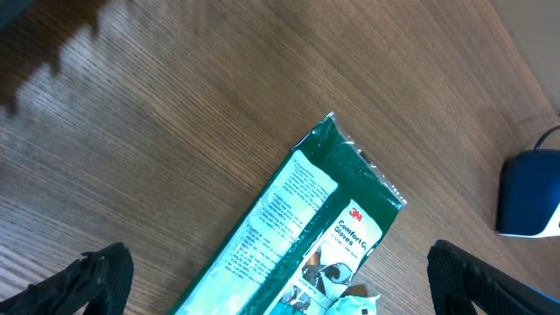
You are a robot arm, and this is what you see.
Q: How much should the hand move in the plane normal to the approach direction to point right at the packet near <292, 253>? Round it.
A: You'd move 1 cm right and 11 cm down.
